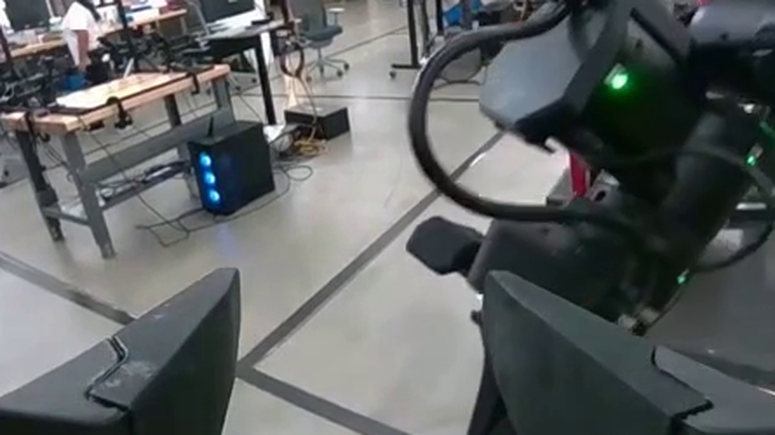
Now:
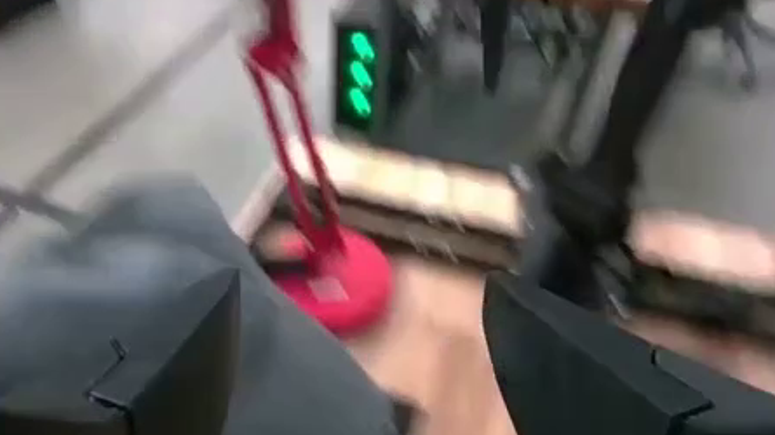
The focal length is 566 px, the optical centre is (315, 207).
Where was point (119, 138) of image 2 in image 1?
[326, 313]
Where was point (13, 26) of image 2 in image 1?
[240, 211]
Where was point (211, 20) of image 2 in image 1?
[411, 202]
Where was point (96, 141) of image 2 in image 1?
[305, 316]
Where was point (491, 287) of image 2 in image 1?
on the gripper
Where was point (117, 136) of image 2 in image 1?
[324, 312]
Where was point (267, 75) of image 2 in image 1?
hidden
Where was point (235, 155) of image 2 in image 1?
[441, 337]
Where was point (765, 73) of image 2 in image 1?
out of view
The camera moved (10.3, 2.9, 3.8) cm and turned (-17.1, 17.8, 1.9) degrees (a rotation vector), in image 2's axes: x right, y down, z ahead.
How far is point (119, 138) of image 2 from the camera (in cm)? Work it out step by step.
In image 1: (326, 313)
Lens distortion: small
Without the rotation = (326, 313) rotated by (17.1, -17.8, -1.9) degrees = (146, 145)
Shift in x = 146 - 119 = 27 px
Pixels from centre = 146 - 315 = -169 px
Depth = (focal length * move right - pixels from centre * move ahead) / shift = (566 * 10.3 - (-169) * 3.8) / 27 = (5829.8 - (-642.2)) / 27 = 6472 / 27 = 239.7 cm
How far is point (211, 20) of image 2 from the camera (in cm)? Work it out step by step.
In image 1: (411, 202)
Lens distortion: small
Without the rotation = (411, 202) rotated by (17.1, -17.8, -1.9) degrees = (230, 26)
Shift in x = 230 - 211 = 19 px
Pixels from centre = 230 - 315 = -85 px
Depth = (focal length * move right - pixels from centre * move ahead) / shift = (566 * 10.3 - (-85) * 3.8) / 19 = (5829.8 - (-323)) / 19 = 6152.8 / 19 = 323.8 cm
